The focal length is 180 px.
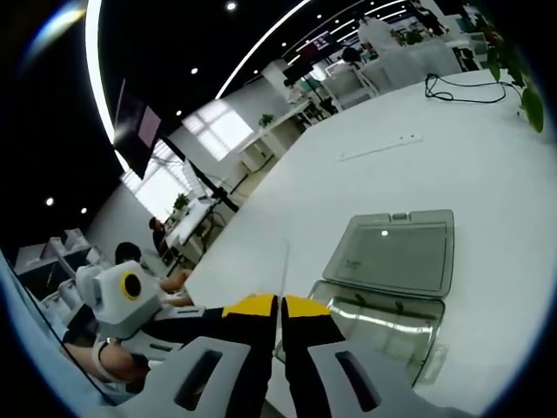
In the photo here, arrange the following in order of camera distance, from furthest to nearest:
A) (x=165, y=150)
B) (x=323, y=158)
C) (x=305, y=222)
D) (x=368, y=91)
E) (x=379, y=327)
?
(x=165, y=150) > (x=368, y=91) > (x=323, y=158) > (x=305, y=222) > (x=379, y=327)

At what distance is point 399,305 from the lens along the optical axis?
0.149m

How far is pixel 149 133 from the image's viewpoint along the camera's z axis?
62.8cm

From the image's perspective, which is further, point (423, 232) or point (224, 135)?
point (224, 135)

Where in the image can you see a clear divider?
(284, 260)

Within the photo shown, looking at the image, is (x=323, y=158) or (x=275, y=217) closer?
(x=275, y=217)

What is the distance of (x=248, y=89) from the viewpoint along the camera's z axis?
496.9 centimetres

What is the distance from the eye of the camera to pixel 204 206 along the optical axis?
0.925 meters

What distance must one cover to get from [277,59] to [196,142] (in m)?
3.454

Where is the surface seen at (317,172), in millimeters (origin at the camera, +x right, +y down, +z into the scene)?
(119, -127, 562)

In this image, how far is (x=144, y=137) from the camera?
65.1cm

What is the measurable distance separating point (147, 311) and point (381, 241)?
11.45 inches

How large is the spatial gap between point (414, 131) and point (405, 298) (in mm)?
428

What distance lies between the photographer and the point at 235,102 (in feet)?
15.698

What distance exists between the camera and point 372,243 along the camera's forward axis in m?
0.228

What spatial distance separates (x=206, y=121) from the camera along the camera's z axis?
14.667 ft

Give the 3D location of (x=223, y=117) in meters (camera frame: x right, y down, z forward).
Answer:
(-1.641, -2.808, 4.681)

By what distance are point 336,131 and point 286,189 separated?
37.1cm
